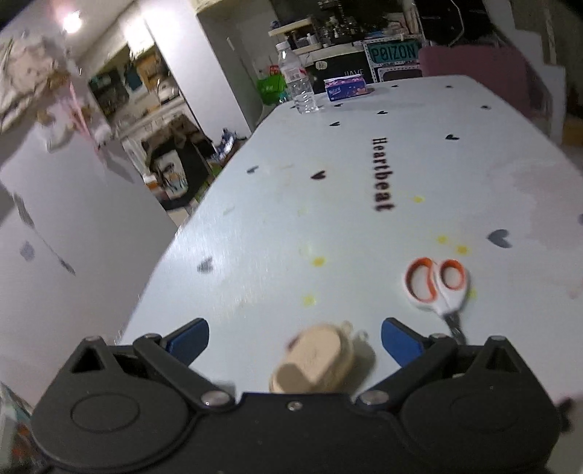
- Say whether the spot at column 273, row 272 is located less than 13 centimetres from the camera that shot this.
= no
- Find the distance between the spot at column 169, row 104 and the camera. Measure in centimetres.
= 187.1
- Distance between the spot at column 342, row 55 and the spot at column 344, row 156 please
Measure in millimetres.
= 1530
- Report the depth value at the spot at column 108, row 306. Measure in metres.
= 0.928
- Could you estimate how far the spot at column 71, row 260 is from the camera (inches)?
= 30.6
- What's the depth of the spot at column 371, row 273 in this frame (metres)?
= 0.260
